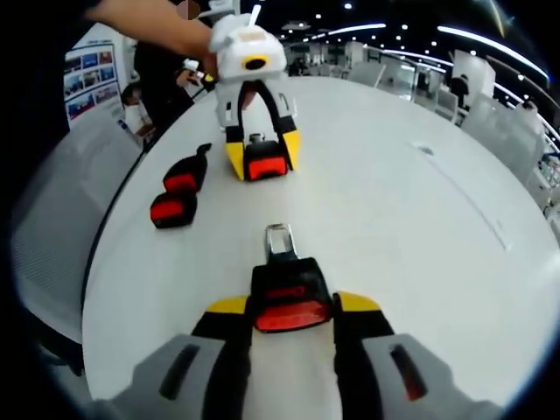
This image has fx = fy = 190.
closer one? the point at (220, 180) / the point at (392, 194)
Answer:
point at (392, 194)
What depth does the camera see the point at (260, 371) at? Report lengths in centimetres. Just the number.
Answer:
9.0
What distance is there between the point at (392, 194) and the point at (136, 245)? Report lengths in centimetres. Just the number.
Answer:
31.7
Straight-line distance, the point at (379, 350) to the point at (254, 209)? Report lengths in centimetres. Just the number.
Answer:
17.0
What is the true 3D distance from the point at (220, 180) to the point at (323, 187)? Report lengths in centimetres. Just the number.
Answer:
13.5
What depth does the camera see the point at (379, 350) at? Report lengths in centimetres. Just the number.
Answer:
4.7
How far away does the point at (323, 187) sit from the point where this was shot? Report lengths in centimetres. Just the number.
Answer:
21.2
